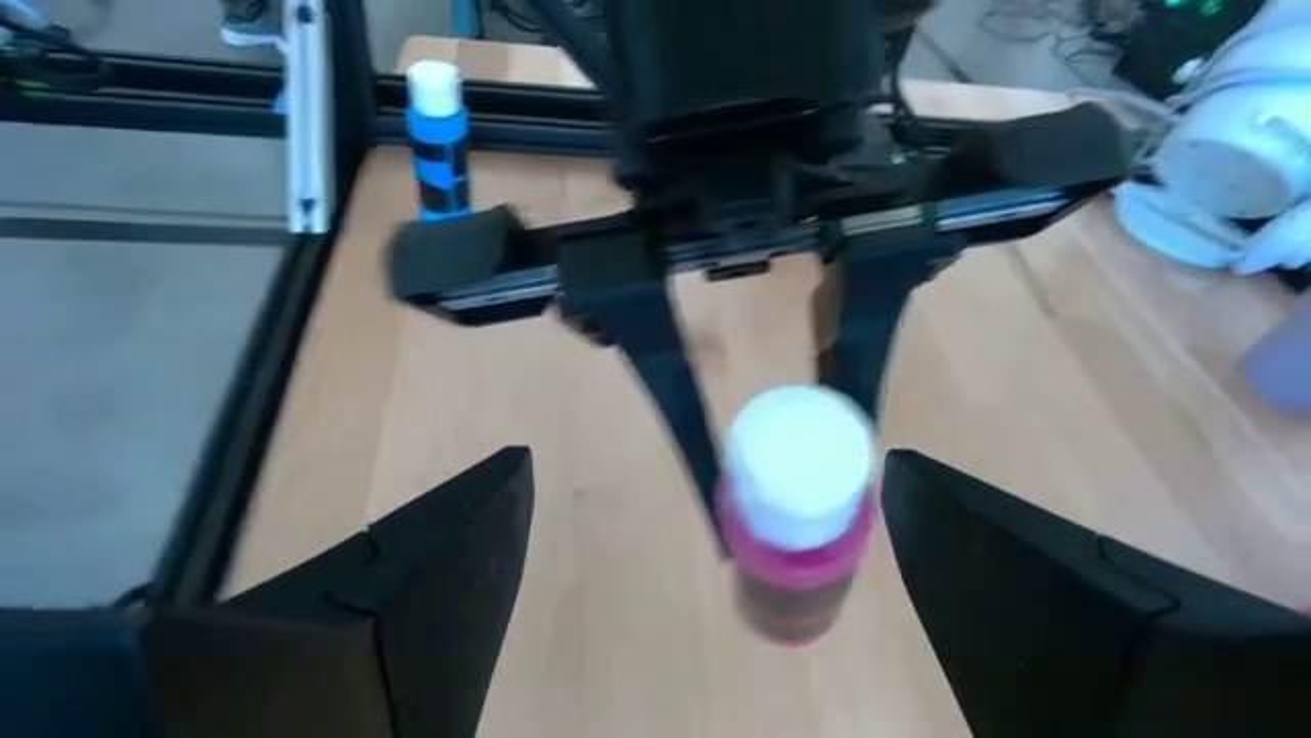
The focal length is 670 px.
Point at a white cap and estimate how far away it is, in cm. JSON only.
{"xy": [799, 447], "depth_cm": 12.5}
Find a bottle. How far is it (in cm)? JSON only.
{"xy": [435, 113], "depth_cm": 37.9}
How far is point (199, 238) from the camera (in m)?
1.559
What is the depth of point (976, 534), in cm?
8.0
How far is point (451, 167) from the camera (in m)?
0.403
